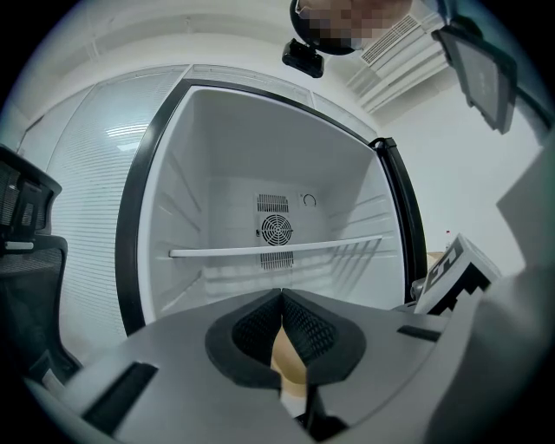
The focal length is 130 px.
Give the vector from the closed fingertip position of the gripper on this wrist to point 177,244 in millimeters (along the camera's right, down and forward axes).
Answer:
(-126, -28, 19)

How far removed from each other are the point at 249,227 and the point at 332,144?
255 mm

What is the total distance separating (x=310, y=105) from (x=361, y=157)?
1125 millimetres

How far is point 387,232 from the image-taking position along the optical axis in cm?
23.3

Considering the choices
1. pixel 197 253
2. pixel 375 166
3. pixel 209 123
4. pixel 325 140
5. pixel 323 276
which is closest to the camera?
pixel 197 253

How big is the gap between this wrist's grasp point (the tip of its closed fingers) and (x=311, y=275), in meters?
0.267

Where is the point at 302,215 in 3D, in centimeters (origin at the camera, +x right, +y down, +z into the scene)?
(6.7, -2.2, 37.0)

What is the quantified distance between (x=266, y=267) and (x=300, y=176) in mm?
251

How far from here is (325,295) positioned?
34.6 centimetres

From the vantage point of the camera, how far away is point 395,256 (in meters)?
0.216

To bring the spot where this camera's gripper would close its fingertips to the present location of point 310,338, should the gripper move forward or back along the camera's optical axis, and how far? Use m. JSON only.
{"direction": "back", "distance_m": 0.045}

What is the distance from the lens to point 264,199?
0.334 m

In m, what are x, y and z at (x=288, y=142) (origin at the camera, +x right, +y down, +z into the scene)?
(0.018, -0.149, 0.218)

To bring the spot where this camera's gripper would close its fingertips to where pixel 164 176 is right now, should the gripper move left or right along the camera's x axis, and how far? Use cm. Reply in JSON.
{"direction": "left", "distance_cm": 10.6}

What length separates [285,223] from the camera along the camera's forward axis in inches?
13.45

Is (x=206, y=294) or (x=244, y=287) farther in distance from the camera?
(x=244, y=287)

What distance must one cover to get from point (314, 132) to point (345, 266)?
335mm

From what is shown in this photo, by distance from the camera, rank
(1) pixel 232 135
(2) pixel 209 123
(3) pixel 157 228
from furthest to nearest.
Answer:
1. (1) pixel 232 135
2. (2) pixel 209 123
3. (3) pixel 157 228

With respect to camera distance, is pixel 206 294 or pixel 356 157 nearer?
pixel 206 294

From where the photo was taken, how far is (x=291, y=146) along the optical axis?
230 millimetres

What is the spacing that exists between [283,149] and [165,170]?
8.18 inches

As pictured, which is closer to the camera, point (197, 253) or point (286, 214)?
point (197, 253)

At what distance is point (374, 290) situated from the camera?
250 mm

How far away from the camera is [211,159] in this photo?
0.745ft

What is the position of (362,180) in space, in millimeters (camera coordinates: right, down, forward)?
(205, -105, 283)

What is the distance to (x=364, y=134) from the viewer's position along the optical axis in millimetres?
1208

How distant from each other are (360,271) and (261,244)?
0.259 m
